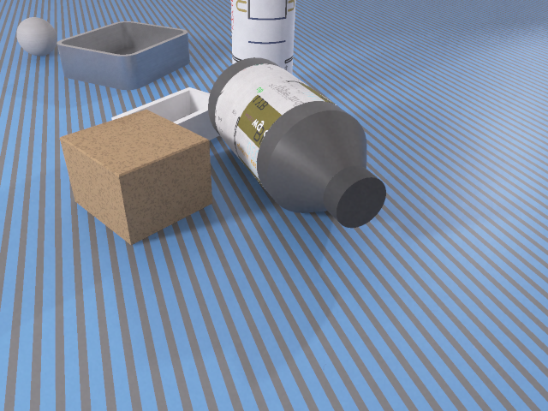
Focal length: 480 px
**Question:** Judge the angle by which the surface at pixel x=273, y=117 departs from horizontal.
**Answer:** About 40°

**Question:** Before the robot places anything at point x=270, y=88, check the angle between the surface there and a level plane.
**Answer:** About 19°

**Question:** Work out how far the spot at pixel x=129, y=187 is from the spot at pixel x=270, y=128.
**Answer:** About 82 millimeters

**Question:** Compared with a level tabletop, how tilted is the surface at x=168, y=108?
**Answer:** About 90°

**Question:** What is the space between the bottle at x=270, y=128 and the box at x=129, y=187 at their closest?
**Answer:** About 22 millimeters

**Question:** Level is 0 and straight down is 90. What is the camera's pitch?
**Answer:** About 34°

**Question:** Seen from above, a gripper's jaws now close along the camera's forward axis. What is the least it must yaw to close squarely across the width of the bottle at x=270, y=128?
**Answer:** About 65°

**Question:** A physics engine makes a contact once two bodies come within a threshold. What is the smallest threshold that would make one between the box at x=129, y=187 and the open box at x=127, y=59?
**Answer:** About 158 millimeters

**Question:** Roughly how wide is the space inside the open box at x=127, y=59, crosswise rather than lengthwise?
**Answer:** About 84 millimeters

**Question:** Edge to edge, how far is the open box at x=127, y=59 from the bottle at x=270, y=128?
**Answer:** About 148 millimeters

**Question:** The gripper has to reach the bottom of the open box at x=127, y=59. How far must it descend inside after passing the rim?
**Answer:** About 28 millimeters

